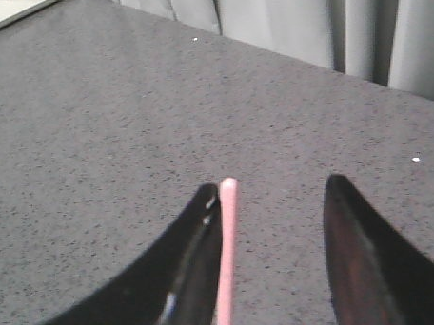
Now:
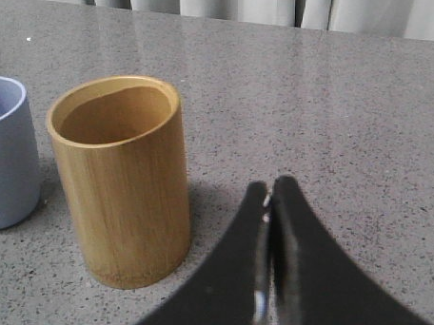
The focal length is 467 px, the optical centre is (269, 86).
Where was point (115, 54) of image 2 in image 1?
[377, 183]
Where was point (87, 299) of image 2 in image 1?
out of view
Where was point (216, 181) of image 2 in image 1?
out of view
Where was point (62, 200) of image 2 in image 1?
out of view
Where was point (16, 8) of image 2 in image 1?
[258, 68]
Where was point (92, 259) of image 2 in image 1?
out of view
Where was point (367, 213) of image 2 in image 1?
out of view
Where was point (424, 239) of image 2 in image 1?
out of view
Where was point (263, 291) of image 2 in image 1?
on the gripper
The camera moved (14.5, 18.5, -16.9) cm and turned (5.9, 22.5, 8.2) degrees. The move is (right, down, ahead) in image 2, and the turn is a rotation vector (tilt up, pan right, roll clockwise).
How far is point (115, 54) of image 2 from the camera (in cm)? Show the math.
In image 1: (377, 183)
Lens distortion: small
With the camera's turn undone = (377, 183) rotated by (-5.9, -22.5, -8.2) degrees = (208, 229)
Parallax in y = 229 - 54 = 175 px
Pixels from centre = 229 - 86 = 143 px
Depth = (focal length × move down - pixels from centre × move ahead) / parallax = (467 × 18.5 - 143 × (-16.9)) / 175 = (8639.5 - (-2416.7)) / 175 = 11056.2 / 175 = 63.2 cm
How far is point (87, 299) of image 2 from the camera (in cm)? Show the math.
In image 1: out of view, so can't triangulate
Estimated depth ≈ 32.3 cm
